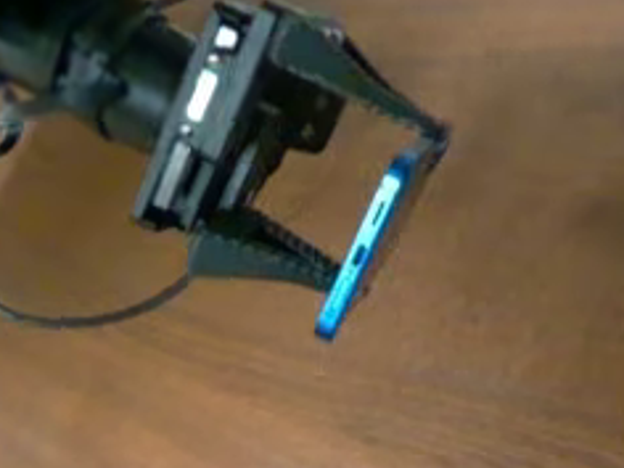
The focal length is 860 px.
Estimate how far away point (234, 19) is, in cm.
34.6
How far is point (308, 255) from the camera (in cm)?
39.5
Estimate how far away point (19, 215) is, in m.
0.91
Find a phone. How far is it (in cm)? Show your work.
Position in the image: (413, 165)
Opposite edges: (326, 336), (418, 152)
Apparent span = sqrt((418 - 326)^2 + (336 - 152)^2) = 206 px
Real span: about 8.7 cm
Depth = focal length * real span / apparent span = 860 * 8.7 / 206 = 36.3 cm
